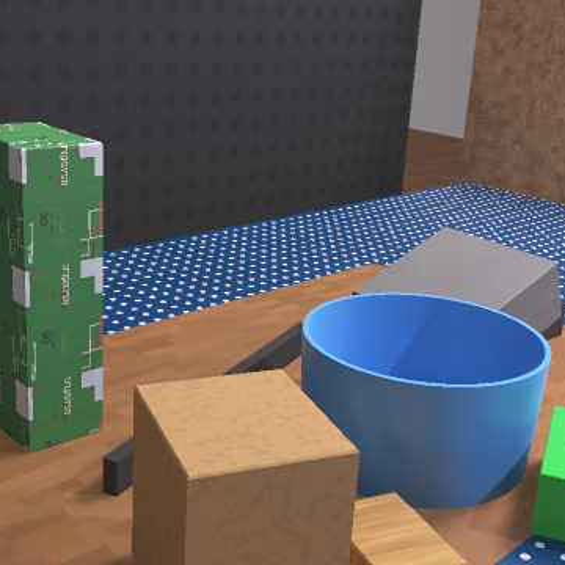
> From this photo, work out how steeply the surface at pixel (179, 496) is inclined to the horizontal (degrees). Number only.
90
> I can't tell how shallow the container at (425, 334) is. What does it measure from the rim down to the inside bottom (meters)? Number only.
0.062
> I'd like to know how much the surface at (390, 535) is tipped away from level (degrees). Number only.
0
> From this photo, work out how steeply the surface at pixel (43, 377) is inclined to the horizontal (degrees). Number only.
90
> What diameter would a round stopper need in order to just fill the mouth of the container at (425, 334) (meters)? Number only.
0.125
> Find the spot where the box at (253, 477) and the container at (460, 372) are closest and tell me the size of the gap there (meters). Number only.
0.048
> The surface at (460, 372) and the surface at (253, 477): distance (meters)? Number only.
0.254
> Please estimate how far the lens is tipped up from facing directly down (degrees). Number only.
71
